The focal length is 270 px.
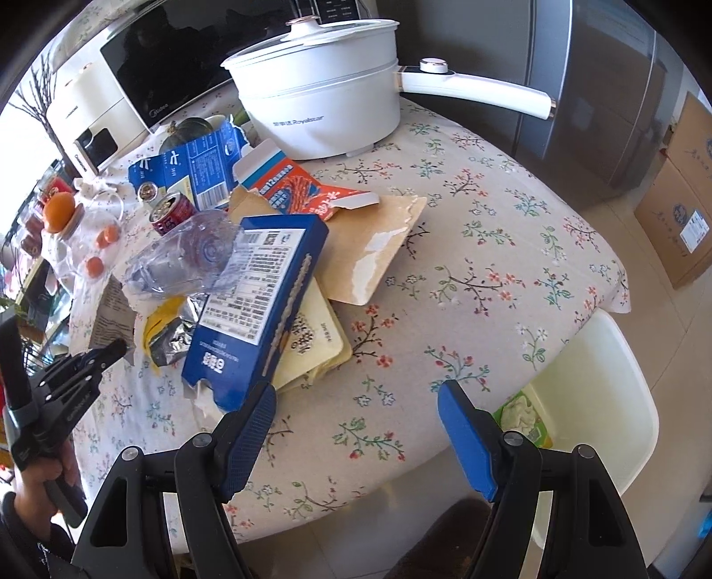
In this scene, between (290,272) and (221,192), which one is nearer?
(290,272)

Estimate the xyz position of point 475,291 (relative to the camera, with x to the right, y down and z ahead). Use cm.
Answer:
(9.9, -1.8, 21.6)

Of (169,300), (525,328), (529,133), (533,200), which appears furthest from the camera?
(529,133)

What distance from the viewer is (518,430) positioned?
37.6 cm

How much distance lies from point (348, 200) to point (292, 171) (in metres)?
0.090

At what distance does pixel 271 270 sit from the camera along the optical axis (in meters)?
0.190

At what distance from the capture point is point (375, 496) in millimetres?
416

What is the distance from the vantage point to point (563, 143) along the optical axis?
300mm

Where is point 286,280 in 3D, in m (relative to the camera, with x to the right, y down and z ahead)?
(-0.049, -0.022, 0.184)

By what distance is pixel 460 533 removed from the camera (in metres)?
0.316

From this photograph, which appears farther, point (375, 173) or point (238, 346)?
point (375, 173)

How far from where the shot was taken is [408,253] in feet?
0.797

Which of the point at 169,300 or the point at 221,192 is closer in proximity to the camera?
the point at 169,300

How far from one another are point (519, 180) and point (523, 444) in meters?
0.318

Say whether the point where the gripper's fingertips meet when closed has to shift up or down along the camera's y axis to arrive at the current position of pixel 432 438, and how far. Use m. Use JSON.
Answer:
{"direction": "down", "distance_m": 0.053}

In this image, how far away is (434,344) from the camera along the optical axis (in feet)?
0.669

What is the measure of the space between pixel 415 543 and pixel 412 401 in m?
0.402

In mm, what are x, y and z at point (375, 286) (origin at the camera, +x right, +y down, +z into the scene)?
(12, -19, 189)

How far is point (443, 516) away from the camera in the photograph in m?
0.371

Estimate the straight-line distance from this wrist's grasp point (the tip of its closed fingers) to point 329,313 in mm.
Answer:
75

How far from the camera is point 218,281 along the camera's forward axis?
0.633ft

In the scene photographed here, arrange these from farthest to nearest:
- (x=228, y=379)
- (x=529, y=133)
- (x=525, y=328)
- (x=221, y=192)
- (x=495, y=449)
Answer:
1. (x=529, y=133)
2. (x=221, y=192)
3. (x=525, y=328)
4. (x=228, y=379)
5. (x=495, y=449)

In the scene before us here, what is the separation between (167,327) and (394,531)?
1.591 feet

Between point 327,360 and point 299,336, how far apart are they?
2.9cm

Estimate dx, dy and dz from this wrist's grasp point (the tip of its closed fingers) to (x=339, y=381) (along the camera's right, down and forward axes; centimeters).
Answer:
(-1.5, 1.5, 7.5)

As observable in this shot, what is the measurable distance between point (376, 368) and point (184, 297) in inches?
7.30

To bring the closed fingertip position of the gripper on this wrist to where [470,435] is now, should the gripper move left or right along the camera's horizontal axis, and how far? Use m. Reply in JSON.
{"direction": "right", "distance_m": 0.036}
